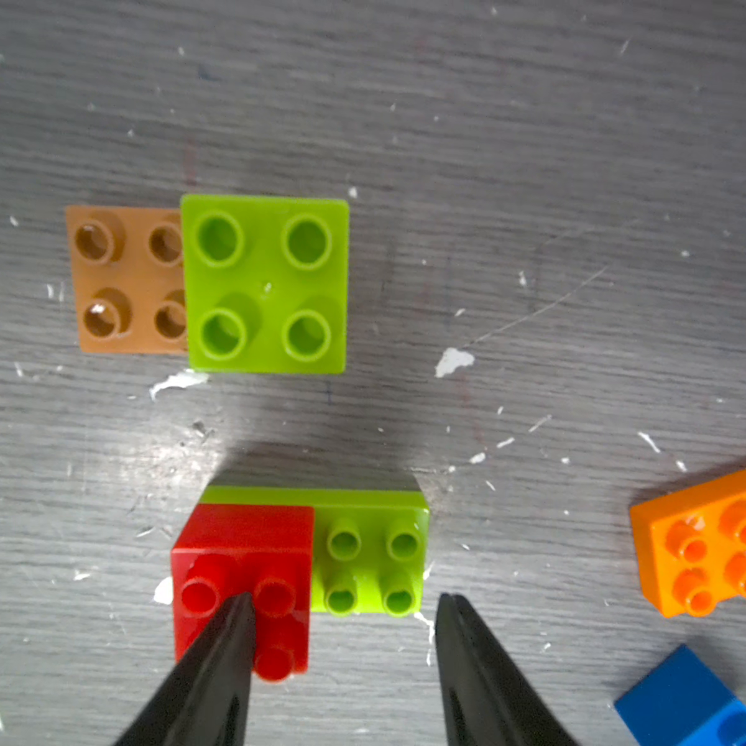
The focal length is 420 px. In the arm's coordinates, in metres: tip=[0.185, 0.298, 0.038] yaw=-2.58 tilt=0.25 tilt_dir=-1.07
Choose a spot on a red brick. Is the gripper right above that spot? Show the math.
Red brick: at (242, 567)
Where the gripper would land: (360, 567)
Error right in the image ~ -0.026 m
Error up in the image ~ 0.011 m
Image right, in the arm's axes = (cos(yaw), sin(yaw)) = (cos(-2.58), sin(-2.58)) = (-0.846, -0.533)
Image up, in the arm's axes = (-sin(yaw), cos(yaw)) = (0.533, -0.846)
Move = error right * image right + error up * image up = -0.026 * (-0.846, -0.533) + 0.011 * (0.533, -0.846) = (0.028, 0.005) m
New position = tip + move = (0.185, 0.298) + (0.028, 0.005) = (0.213, 0.303) m
Length of the move = sqrt(0.028**2 + 0.005**2) = 0.028 m
Lined up (within 0.02 m)? 0.028 >= 0.02, so no
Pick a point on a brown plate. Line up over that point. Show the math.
Brown plate: at (123, 280)
Where the gripper would land: (360, 567)
Error right in the image ~ -0.054 m
Error up in the image ~ 0.068 m
Image right, in the arm's axes = (cos(yaw), sin(yaw)) = (cos(-2.58), sin(-2.58)) = (-0.846, -0.533)
Image up, in the arm's axes = (-sin(yaw), cos(yaw)) = (0.533, -0.846)
Move = error right * image right + error up * image up = -0.054 * (-0.846, -0.533) + 0.068 * (0.533, -0.846) = (0.082, -0.029) m
New position = tip + move = (0.185, 0.298) + (0.082, -0.029) = (0.267, 0.269) m
Length of the move = sqrt(0.082**2 + (-0.029)**2) = 0.087 m
Lined up before moving (within 0.02 m)? 0.087 >= 0.02, so no
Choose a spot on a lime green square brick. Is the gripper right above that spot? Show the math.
Lime green square brick: at (264, 285)
Where the gripper would land: (360, 567)
Error right in the image ~ -0.019 m
Error up in the image ~ 0.067 m
Image right, in the arm's axes = (cos(yaw), sin(yaw)) = (cos(-2.58), sin(-2.58)) = (-0.846, -0.533)
Image up, in the arm's axes = (-sin(yaw), cos(yaw)) = (0.533, -0.846)
Move = error right * image right + error up * image up = -0.019 * (-0.846, -0.533) + 0.067 * (0.533, -0.846) = (0.052, -0.047) m
New position = tip + move = (0.185, 0.298) + (0.052, -0.047) = (0.237, 0.251) m
Length of the move = sqrt(0.052**2 + (-0.047)**2) = 0.070 m
Lined up (within 0.02 m)? 0.070 >= 0.02, so no
